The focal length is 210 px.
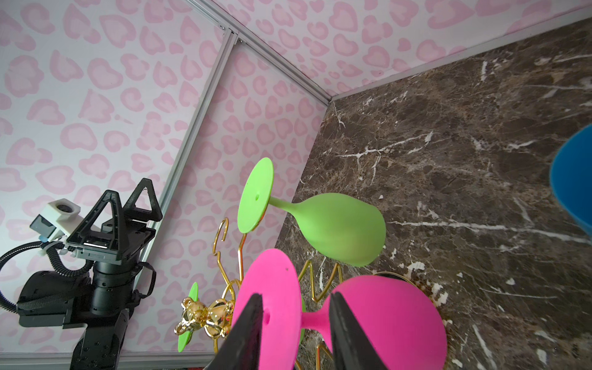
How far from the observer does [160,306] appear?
692mm

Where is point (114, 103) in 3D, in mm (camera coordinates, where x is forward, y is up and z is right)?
(569, 214, -494)

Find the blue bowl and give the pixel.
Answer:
(573, 183)

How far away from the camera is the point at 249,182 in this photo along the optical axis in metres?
0.242

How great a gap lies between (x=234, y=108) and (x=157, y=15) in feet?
0.968

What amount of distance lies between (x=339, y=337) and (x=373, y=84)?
0.670 meters

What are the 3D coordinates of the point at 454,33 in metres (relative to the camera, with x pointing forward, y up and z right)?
(0.408, 0.281, 0.316)

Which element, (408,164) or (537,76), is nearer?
(537,76)

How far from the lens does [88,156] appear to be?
0.562m

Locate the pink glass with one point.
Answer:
(394, 320)

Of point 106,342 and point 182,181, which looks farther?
point 182,181

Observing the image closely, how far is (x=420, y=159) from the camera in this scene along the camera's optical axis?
1.341ft

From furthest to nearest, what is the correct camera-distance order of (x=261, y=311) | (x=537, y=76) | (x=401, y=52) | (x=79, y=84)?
(x=79, y=84)
(x=401, y=52)
(x=537, y=76)
(x=261, y=311)

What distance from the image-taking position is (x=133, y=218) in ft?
1.253

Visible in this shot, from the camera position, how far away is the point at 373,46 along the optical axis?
0.517 meters

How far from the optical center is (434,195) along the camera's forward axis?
1.190 feet

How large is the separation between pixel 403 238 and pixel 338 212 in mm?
219

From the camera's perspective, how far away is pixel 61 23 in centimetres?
50.4

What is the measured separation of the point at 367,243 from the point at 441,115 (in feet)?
1.039
